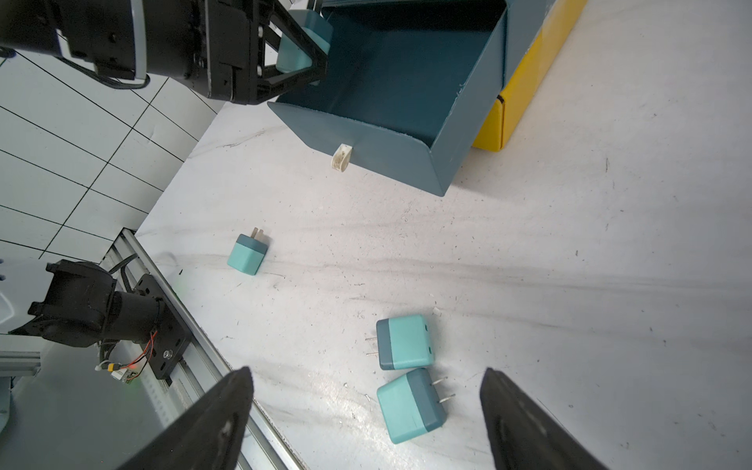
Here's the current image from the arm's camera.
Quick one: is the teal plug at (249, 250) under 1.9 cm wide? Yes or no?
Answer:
No
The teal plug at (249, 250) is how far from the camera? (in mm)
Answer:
Approx. 364 mm
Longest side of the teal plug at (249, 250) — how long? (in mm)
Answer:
Approx. 65 mm
